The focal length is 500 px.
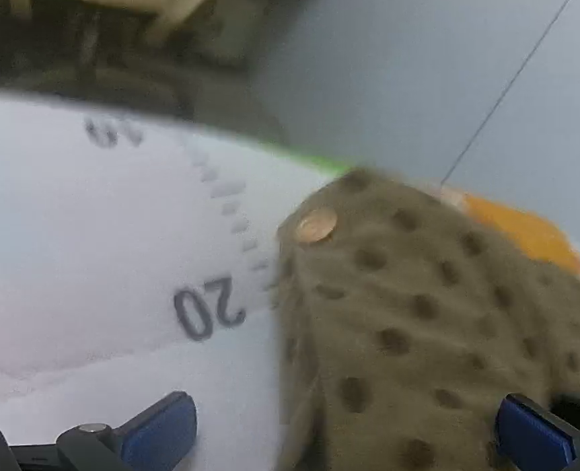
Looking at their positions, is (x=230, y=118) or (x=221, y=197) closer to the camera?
(x=221, y=197)

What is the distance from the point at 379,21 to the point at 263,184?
106.8 centimetres

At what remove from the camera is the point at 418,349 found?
5.92 inches

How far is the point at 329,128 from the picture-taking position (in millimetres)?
1307

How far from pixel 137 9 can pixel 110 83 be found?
0.338 m

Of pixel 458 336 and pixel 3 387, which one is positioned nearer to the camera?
pixel 3 387

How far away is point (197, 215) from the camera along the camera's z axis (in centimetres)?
21.2

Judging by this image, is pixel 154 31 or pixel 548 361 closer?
pixel 548 361

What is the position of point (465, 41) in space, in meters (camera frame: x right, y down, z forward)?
(0.344, -0.399, 0.912)

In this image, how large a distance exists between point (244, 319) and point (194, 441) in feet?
0.192

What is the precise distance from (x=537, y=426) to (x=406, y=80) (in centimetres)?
105.1

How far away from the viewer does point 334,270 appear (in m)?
0.164

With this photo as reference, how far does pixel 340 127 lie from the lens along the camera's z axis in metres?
1.266

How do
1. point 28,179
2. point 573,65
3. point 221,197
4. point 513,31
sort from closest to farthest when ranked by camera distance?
point 28,179 < point 221,197 < point 573,65 < point 513,31

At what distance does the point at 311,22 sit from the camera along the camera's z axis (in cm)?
143.6

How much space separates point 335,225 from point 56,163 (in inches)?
4.63

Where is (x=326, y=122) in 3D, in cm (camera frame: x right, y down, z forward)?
(9.5, -30.5, 132.6)

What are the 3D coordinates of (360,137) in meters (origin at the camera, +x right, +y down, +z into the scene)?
(0.167, -0.238, 1.188)

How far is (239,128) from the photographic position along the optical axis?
4.770 ft

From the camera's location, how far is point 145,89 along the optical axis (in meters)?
1.199

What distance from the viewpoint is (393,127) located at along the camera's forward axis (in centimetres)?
108.6

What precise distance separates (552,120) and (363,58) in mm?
590

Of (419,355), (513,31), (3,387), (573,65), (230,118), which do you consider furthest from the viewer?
(230,118)
